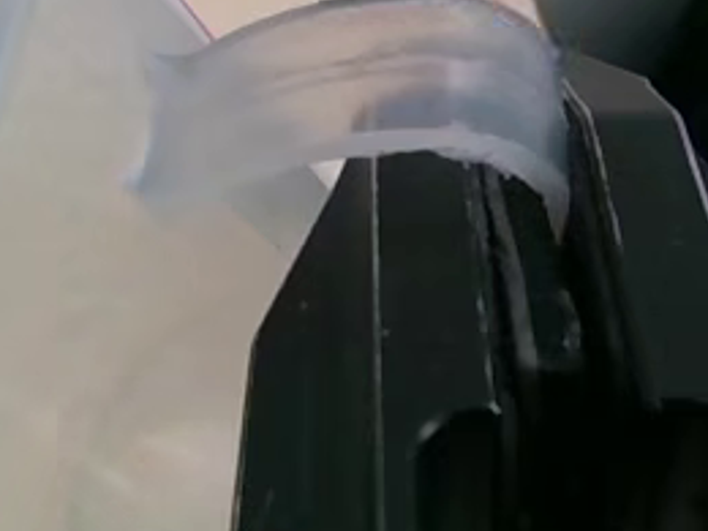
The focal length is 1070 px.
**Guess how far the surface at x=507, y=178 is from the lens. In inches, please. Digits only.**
2.9

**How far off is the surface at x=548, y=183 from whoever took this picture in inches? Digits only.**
2.8

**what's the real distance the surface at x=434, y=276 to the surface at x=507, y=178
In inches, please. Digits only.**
0.5

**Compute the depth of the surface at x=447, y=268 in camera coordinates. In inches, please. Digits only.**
2.6

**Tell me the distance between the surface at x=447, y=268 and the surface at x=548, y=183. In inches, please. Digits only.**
0.5

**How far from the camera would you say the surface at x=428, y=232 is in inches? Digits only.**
2.6

